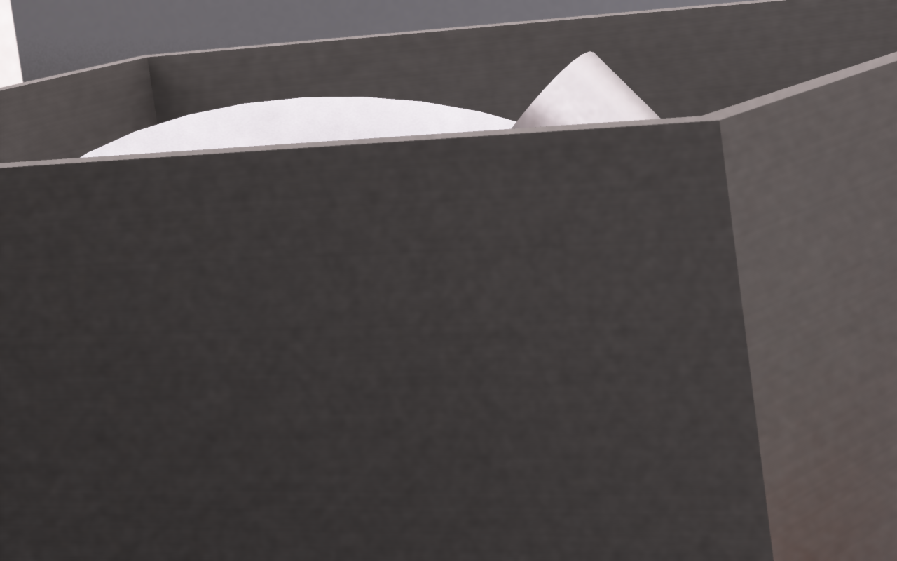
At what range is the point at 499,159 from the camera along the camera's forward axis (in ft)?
2.347

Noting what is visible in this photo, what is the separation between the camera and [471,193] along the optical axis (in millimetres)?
721

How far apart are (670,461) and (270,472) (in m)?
0.113

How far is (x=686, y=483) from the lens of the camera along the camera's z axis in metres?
0.705

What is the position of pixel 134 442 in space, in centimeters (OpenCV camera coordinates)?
(-7.9, 4.1, 79.2)

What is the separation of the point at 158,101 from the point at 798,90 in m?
0.456

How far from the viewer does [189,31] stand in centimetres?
178.9

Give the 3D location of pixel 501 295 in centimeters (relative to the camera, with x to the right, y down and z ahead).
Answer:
(1.2, 0.3, 72.2)

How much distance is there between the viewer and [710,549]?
70.6cm

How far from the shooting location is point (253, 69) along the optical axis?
111.2cm

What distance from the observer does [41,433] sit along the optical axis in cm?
80.8

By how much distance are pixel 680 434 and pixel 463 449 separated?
0.193 feet

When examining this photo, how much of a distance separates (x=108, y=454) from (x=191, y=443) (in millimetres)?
28

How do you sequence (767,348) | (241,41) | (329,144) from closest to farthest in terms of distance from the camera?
1. (767,348)
2. (329,144)
3. (241,41)

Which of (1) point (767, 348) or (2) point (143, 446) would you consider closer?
(1) point (767, 348)

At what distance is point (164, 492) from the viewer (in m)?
0.790

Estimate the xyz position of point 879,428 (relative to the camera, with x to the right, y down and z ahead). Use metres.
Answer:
(0.102, 0.035, 0.743)

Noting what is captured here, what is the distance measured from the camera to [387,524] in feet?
2.472

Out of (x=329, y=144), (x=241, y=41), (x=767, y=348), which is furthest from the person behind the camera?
(x=241, y=41)

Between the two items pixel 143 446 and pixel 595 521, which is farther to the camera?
pixel 143 446

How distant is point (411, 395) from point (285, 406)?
0.038 meters

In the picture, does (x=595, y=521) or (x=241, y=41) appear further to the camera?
(x=241, y=41)

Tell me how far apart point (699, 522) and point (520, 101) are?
1.207 ft
